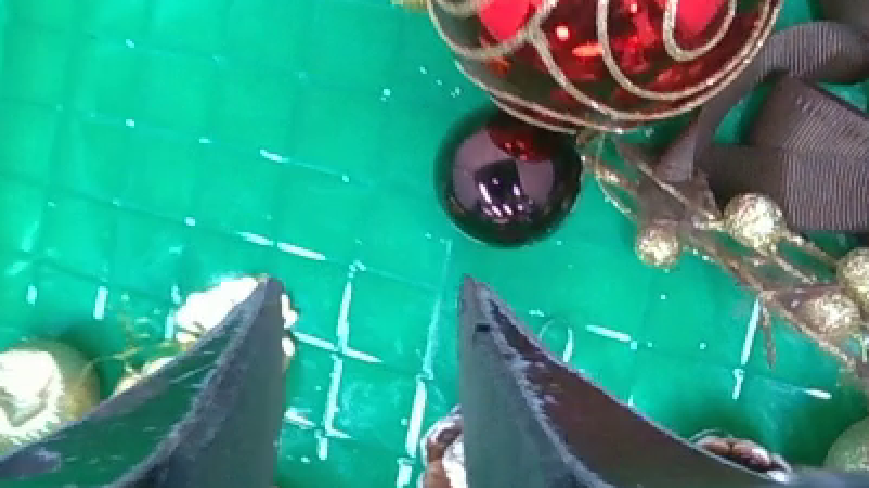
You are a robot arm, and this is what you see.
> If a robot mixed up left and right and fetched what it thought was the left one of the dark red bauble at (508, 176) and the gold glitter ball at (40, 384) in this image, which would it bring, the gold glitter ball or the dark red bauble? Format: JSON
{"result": "the dark red bauble"}
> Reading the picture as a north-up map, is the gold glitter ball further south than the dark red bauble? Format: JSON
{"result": "yes"}
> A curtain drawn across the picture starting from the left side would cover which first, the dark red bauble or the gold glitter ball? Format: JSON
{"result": "the gold glitter ball"}
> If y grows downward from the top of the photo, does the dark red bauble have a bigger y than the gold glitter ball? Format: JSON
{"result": "no"}
